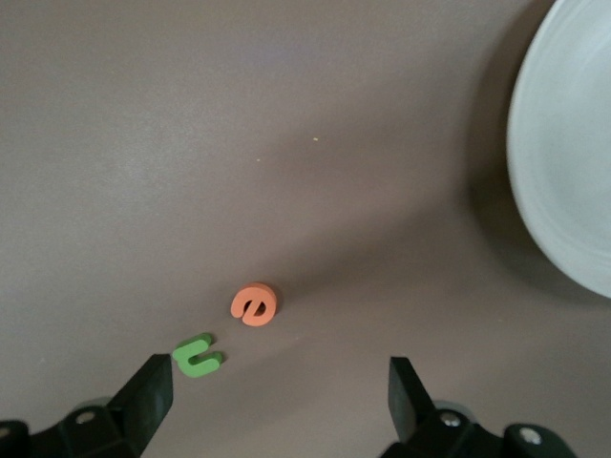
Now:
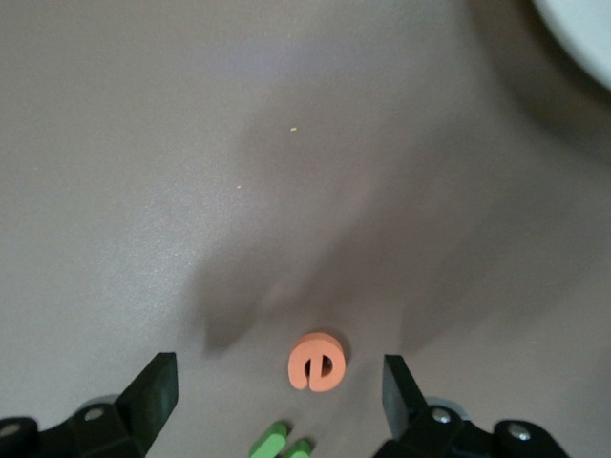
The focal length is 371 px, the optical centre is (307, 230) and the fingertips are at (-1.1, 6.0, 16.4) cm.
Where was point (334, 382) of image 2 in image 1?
[261, 322]
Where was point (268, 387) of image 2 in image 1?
[212, 307]
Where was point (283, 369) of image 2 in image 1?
[228, 299]
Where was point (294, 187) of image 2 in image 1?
[300, 181]
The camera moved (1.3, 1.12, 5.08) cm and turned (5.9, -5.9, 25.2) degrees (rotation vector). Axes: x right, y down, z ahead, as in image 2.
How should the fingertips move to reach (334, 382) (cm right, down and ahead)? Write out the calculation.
Same point in image 1: (261, 322)
Lens distortion: small, but the point shifts too little to triangulate reliably
Estimated depth: about 16.6 cm
Right of the camera = (x - centre x) * depth / focal length = (334 - 307) * 16.6 / 371 = 1.2 cm
Down from the camera = (y - centre y) * depth / focal length = (382 - 230) * 16.6 / 371 = 6.8 cm
From the fingertips = (right, down, depth) - fingertips = (1.2, 6.8, 16.6) - (-1.1, 6.0, 16.4) = (2.3, 0.8, 0.2) cm
If I closed now, would that point be between the fingertips? maybe
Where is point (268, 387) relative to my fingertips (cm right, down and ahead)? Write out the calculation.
Same point in image 1: (212, 307)
Lens distortion: small
With the camera's turn undone = (212, 307) rotated by (-5.9, 5.9, -25.2) degrees = (299, 371)
Disparity in x = 299 - 268 = 31 px
Pixels from centre = 299 - 307 = -8 px
Depth = (focal length * move right - pixels from centre * move ahead) / disparity = (371 * 1.3 - (-8) * 5.08) / 31 = (482.3 - (-40.64)) / 31 = 522.94 / 31 = 16.9 cm
Right of the camera = (x - centre x) * depth / focal length = (268 - 307) * 16.9 / 371 = -1.8 cm
Down from the camera = (y - centre y) * depth / focal length = (387 - 230) * 16.9 / 371 = 7.2 cm
From the fingertips = (right, down, depth) - fingertips = (-1.8, 7.2, 16.9) - (-1.1, 6.0, 16.4) = (-0.7, 1.2, 0.5) cm
If I closed now, would that point be between the fingertips? maybe
